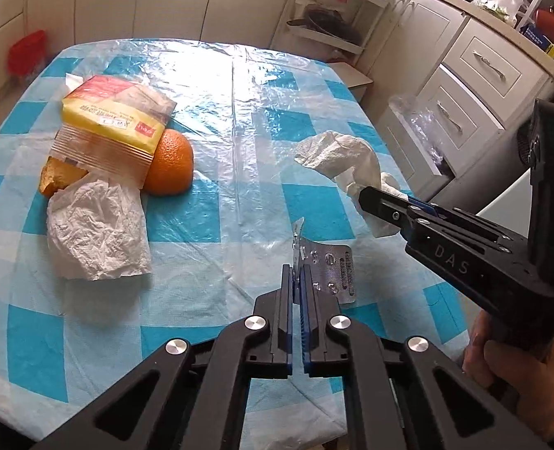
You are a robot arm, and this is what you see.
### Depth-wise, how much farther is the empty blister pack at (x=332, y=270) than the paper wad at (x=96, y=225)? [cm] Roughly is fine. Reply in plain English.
The empty blister pack at (x=332, y=270) is farther by 4 centimetres.

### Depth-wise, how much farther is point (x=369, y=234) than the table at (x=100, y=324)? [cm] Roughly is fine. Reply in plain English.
Point (x=369, y=234) is farther by 10 centimetres.

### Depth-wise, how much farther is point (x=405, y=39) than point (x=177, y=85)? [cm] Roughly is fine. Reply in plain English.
Point (x=405, y=39) is farther by 44 centimetres.

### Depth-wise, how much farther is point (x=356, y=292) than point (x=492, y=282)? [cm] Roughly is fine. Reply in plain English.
Point (x=356, y=292) is farther by 11 centimetres.

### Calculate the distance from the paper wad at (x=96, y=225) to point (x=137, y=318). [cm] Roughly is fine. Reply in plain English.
Estimated: 6 centimetres.

